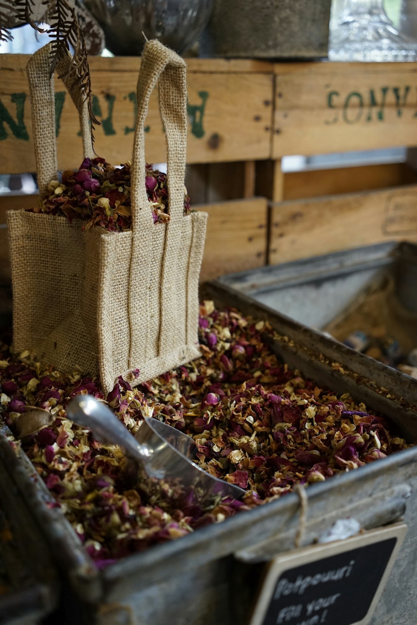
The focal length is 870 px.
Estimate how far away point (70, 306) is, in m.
0.728
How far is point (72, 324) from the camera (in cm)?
72.2
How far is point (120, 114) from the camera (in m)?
0.869
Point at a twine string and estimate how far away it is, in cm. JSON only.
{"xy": [302, 513], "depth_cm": 55.8}
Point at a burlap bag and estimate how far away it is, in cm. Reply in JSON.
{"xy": [100, 266], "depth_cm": 65.8}
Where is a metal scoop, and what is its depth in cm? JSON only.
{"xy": [152, 447], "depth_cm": 61.8}
